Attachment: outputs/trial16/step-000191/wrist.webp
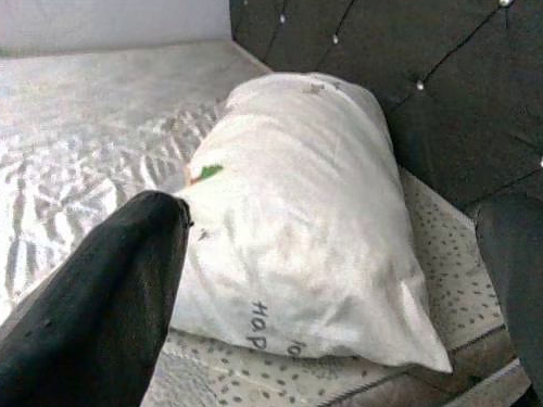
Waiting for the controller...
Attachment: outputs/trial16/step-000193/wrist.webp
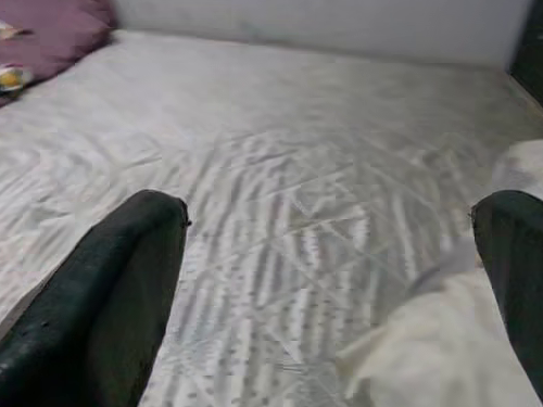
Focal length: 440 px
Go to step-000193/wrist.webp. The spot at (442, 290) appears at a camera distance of 43.5 cm.
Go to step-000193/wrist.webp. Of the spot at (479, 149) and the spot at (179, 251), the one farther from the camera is the spot at (479, 149).
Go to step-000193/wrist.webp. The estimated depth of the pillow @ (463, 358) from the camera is 36.7 cm.
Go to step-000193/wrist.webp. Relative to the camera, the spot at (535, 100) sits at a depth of 110.2 cm.
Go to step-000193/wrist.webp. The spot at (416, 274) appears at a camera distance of 60.0 cm.
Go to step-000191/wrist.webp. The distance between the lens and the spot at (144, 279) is 7.9 cm.
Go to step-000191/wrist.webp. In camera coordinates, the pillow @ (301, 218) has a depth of 48.0 cm.
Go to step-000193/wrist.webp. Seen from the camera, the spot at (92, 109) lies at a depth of 94.3 cm.
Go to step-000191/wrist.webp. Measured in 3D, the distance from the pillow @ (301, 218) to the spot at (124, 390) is 40.9 cm.
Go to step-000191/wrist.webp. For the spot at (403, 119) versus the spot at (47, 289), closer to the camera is the spot at (47, 289).
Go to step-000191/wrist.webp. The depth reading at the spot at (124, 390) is 7.5 cm.
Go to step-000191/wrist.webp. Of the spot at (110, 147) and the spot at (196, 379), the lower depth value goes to the spot at (196, 379).
